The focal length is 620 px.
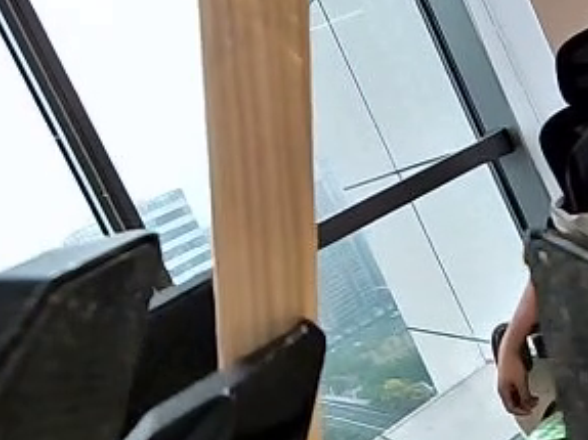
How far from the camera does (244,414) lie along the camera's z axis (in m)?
0.098

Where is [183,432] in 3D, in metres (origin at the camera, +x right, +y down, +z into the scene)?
(-0.016, 0.032, 0.095)

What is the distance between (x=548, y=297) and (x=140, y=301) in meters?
0.063

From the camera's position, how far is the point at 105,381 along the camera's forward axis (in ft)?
0.282

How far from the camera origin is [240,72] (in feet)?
0.337

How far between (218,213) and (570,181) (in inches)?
45.84

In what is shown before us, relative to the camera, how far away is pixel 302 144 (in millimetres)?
108

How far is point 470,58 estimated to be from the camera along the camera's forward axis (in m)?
1.717

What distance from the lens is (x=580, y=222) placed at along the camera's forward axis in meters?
1.115

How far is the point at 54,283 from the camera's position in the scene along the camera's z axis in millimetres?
73

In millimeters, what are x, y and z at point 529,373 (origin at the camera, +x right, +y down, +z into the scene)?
(479, 312, 1234)

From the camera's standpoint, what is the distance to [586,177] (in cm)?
109.7

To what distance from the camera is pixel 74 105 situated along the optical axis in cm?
143.3

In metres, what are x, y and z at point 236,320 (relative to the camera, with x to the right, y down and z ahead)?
(-0.010, 0.018, 0.111)
